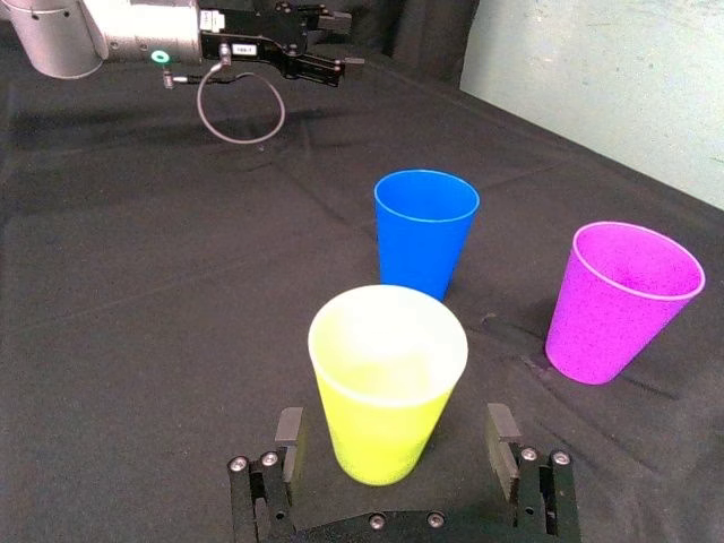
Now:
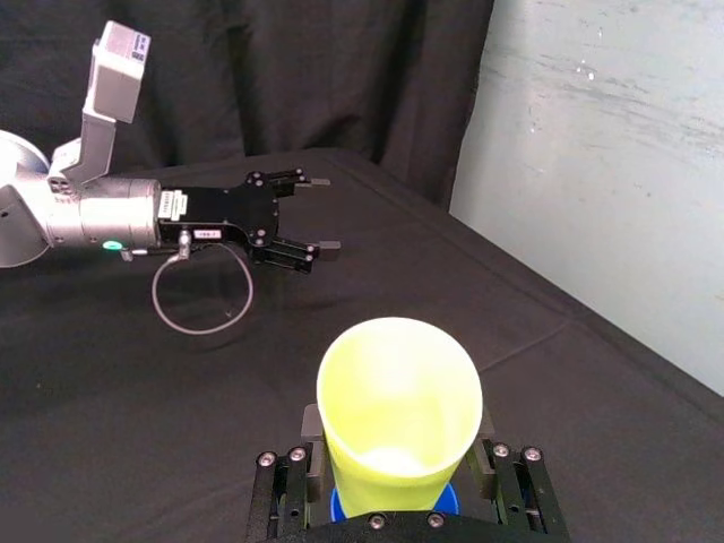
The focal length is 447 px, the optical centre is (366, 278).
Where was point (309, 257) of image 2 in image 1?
[337, 67]
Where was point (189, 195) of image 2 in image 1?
[225, 15]
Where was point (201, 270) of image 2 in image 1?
[231, 122]
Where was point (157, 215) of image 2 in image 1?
[200, 27]
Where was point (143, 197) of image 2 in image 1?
[186, 7]
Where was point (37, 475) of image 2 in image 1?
[113, 240]
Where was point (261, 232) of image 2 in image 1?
[293, 46]
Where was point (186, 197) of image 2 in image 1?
[223, 16]
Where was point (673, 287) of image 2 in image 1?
[672, 156]
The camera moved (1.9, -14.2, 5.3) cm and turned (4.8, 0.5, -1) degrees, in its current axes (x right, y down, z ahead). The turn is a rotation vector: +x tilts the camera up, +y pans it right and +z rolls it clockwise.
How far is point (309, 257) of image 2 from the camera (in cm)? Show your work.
Same point in image 1: (337, 67)
Lens distortion: small
Corrected for the turn = (337, 67) rotated by (-4.8, -0.5, 1) degrees = (337, 111)
Disparity in y = 111 - 257 = -146 px
Pixels from centre = 111 - 278 = -167 px
Depth = (focal length · move down - pixels from centre · move ahead) / disparity = (447 · (-14.2) - (-167) · 5.3) / (-146) = (-6347.4 - (-885.1)) / (-146) = -5462.3 / (-146) = 37.4 cm
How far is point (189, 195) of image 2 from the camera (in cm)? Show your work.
Same point in image 1: (225, 15)
Lens distortion: small
Corrected for the turn = (225, 15) rotated by (-4.8, -0.5, 1) degrees = (231, 60)
Disparity in y = 60 - 195 = -135 px
Pixels from centre = 60 - 278 = -218 px
Depth = (focal length · move down - pixels from centre · move ahead) / disparity = (447 · (-14.2) - (-218) · 5.3) / (-135) = (-6347.4 - (-1155.4)) / (-135) = -5192 / (-135) = 38.5 cm
